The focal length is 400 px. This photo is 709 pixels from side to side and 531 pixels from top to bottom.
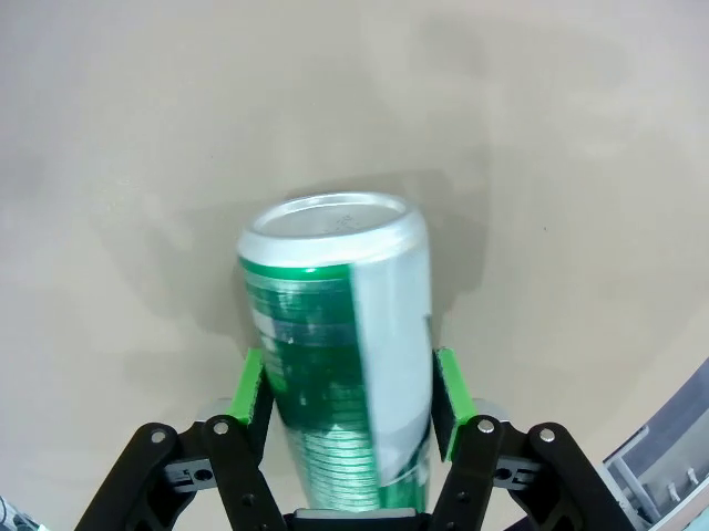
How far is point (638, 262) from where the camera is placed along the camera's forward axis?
150 millimetres

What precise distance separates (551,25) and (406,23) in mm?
53

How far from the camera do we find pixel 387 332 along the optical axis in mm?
100

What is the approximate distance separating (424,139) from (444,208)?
0.079 ft

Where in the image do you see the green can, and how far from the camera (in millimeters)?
[338, 333], 98 millimeters

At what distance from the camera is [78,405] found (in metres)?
0.146

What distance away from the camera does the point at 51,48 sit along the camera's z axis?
0.299 ft

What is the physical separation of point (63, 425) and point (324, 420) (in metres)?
0.146

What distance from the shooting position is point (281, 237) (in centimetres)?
9.8

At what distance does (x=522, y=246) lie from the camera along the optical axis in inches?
5.48

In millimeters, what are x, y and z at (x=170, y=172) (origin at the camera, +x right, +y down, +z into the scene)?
(-59, -32, 115)

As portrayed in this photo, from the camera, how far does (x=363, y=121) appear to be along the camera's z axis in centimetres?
11.6

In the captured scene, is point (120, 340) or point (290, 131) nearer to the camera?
point (290, 131)

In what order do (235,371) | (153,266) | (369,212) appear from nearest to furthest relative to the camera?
(369,212)
(153,266)
(235,371)

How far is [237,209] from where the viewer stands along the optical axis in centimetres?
12.3

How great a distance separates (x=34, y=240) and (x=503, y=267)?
6.98 inches

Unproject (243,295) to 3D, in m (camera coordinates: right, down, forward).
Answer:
(-0.039, 0.007, 0.135)

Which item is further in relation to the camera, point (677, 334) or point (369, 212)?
point (677, 334)
